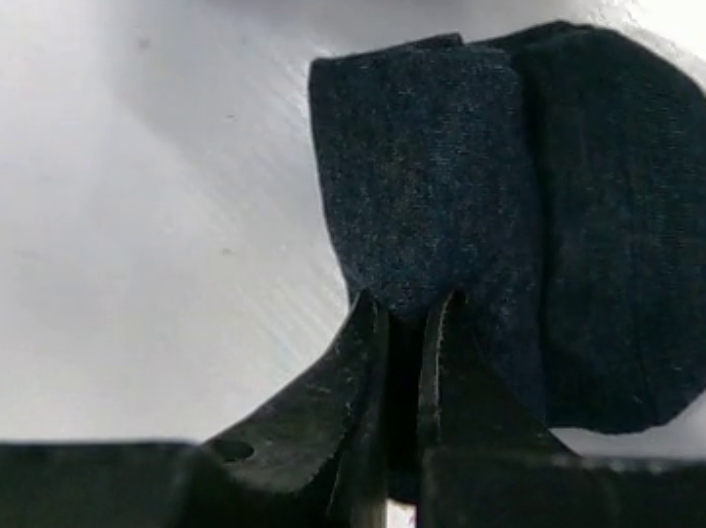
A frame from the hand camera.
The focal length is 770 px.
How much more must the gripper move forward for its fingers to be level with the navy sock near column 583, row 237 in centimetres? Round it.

about 1 centimetre

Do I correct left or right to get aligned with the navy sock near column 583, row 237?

right

